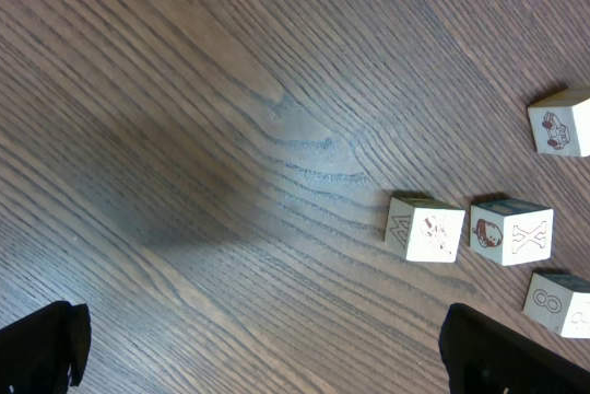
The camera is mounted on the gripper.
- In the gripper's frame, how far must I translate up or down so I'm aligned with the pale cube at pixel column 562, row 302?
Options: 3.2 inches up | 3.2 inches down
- 3.2 inches down
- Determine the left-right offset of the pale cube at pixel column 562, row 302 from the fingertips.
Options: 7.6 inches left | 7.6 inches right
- 7.6 inches right
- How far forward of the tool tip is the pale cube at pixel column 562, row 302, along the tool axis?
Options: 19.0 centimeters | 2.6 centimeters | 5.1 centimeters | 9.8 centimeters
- 9.8 centimeters
